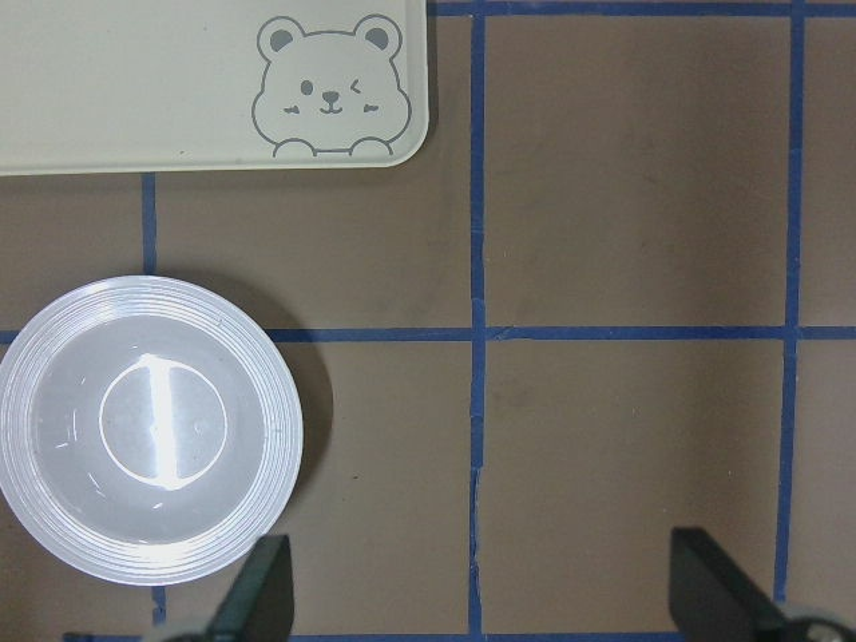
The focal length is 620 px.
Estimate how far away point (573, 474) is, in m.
0.481
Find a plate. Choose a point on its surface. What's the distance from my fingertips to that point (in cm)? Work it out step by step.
Where the fingertips would meet: pixel (476, 545), depth: about 16.0 cm
Plate: pixel (153, 420), depth: about 47.0 cm
Forward = object depth - fingertip depth = 47.0 - 16.0 = 31.0 cm
Right of the fingertips: about -22.1 cm
Down from the fingertips: about 1.8 cm
Total distance = sqrt(forward^2 + right^2 + down^2) = sqrt(31.0^2 + (-22.1)^2 + 1.8^2) = 38.1 cm
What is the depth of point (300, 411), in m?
0.443
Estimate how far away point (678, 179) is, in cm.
46.7
